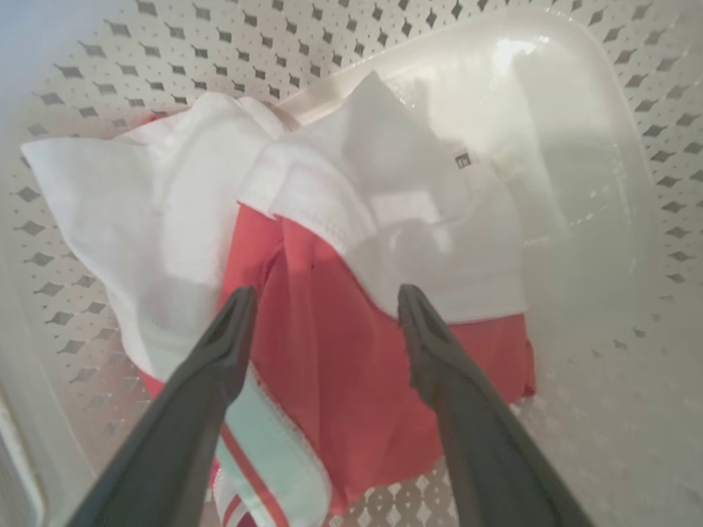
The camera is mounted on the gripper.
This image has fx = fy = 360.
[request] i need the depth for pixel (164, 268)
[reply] 6.6 in
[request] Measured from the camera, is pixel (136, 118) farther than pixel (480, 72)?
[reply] no
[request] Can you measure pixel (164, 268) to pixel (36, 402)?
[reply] 2.8 in
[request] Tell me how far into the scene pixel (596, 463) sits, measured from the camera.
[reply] 6.0 in
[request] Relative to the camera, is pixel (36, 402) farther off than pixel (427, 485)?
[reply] no
